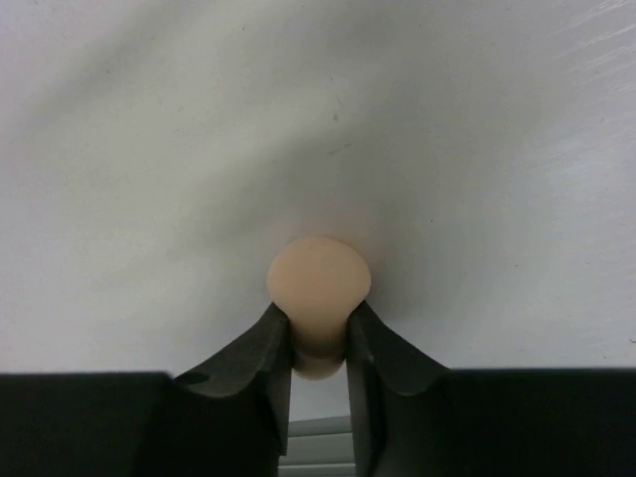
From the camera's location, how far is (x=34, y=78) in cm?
13.5

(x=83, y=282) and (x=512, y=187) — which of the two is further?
(x=83, y=282)

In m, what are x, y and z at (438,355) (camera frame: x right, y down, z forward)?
(0.046, 0.044, 0.151)

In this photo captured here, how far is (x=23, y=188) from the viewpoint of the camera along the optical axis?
0.17 m

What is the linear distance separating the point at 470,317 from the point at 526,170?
0.06m

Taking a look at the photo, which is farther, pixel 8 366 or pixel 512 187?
pixel 8 366

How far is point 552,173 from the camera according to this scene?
10.4 centimetres

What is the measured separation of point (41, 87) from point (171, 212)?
0.190ft

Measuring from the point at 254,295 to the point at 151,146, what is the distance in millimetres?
66

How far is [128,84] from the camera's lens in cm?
12.6

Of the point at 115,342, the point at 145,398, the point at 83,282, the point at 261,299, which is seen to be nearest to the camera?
the point at 145,398

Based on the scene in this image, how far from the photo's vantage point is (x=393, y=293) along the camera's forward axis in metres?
0.14

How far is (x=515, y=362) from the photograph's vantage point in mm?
142

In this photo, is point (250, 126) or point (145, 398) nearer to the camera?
point (145, 398)

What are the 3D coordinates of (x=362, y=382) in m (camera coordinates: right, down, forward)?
(0.009, 0.029, 0.079)

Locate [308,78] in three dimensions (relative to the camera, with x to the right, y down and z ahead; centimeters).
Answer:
(-0.2, -4.3, 10.9)

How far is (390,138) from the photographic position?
0.367 ft

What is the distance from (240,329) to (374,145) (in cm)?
10.2

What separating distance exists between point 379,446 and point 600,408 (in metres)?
0.04

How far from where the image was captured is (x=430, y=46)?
97 millimetres

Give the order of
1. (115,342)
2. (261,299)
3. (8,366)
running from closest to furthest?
(261,299)
(115,342)
(8,366)

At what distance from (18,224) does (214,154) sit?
11.2 centimetres

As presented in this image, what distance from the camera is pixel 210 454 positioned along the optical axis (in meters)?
0.04
